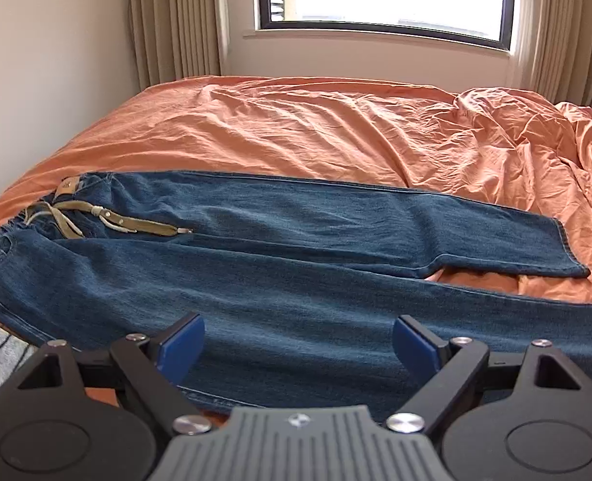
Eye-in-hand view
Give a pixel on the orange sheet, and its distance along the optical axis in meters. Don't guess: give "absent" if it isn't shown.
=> x=353, y=129, 0.812 metres
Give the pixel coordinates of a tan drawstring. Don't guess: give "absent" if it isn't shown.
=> x=121, y=222
